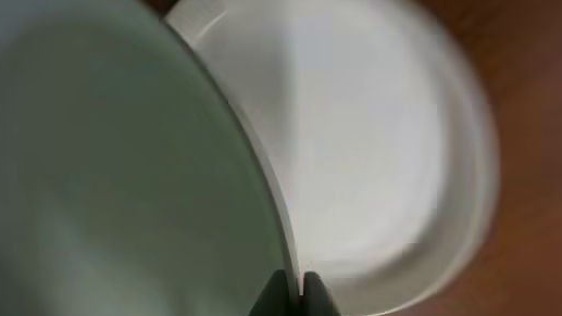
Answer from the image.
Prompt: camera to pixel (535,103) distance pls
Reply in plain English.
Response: Measured from the camera, pixel (535,103) is 13.1 centimeters away.

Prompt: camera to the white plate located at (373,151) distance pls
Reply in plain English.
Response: Measured from the camera, the white plate located at (373,151) is 17.2 centimeters away.

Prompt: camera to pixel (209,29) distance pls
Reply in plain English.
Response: Measured from the camera, pixel (209,29) is 18.7 centimeters away.

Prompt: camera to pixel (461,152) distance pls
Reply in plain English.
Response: Measured from the camera, pixel (461,152) is 15.3 centimeters away.

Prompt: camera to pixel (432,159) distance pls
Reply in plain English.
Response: Measured from the camera, pixel (432,159) is 16.0 centimeters away.

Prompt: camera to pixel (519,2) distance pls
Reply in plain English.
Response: Measured from the camera, pixel (519,2) is 12.3 centimeters away.

